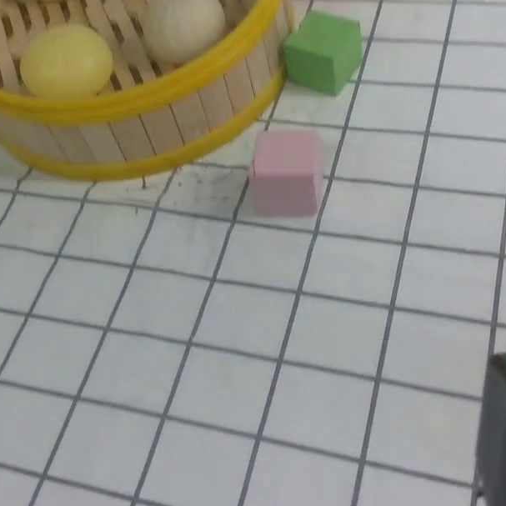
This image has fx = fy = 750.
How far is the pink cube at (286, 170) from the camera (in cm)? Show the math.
Actual size ≈ 4.7 cm
Edge pixels: (286, 131), (286, 215)
Apparent size = 215 − 131 = 84 px
Distance = focal length × actual size ÷ apparent size = 750 × 4.7 ÷ 84 = 42.0 cm
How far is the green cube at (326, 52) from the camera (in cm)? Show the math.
Actual size ≈ 5.0 cm
Edge pixels: (287, 39), (360, 63)
Apparent size = √((360 − 287)² + (63 − 39)²) = 77 px
Distance = focal length × actual size ÷ apparent size = 750 × 5.0 ÷ 77 = 48.7 cm
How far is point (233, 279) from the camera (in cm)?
41.3
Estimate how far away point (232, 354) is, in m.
0.386
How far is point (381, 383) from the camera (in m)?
0.362
